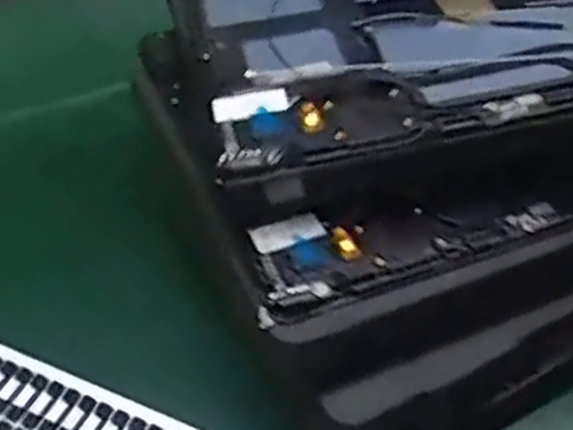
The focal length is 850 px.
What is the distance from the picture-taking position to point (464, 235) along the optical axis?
0.270m

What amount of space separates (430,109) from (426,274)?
0.166 feet

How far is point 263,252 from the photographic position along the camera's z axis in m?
0.263

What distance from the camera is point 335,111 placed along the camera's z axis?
0.261m

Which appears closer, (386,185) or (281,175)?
(281,175)

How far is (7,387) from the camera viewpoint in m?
0.321

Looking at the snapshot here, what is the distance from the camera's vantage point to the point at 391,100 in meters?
0.263

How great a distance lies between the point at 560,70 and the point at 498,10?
4.0 centimetres

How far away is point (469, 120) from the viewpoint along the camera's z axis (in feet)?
0.840

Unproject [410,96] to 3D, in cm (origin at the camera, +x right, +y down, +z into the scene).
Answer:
(3.9, -3.7, 26.3)

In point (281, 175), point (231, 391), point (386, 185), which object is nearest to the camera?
point (281, 175)

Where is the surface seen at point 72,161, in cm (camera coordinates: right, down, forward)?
(-9.6, -2.5, 38.4)

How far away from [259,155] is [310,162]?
15 mm

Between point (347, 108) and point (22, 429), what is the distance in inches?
6.42

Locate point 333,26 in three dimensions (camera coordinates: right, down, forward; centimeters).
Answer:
(1.7, -6.7, 29.5)

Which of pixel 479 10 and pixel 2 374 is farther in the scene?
pixel 2 374

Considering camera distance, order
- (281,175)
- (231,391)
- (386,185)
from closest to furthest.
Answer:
(281,175), (386,185), (231,391)

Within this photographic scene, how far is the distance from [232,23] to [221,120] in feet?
0.175

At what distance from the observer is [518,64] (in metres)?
0.270

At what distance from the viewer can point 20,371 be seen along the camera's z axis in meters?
0.327

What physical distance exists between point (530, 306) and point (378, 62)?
3.80 inches

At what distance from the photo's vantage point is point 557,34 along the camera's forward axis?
0.281m

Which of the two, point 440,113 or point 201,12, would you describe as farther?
point 201,12
